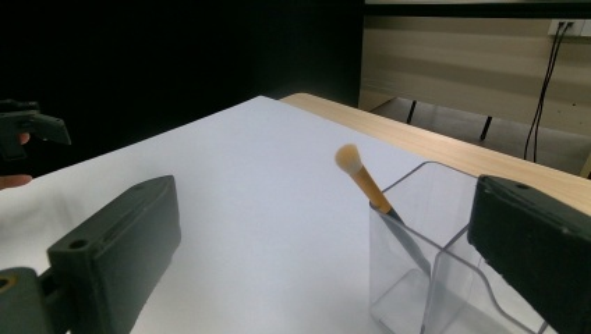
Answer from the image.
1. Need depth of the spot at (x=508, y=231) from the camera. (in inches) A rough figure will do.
Approx. 3 in
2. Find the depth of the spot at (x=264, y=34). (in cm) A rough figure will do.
Approx. 94 cm
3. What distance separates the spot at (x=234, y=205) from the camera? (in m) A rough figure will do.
Approx. 0.33 m
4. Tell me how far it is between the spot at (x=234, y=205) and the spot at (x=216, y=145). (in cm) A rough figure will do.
Approx. 16 cm
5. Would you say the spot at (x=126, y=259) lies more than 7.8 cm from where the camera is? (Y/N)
N
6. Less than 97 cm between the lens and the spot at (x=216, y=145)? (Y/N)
Y
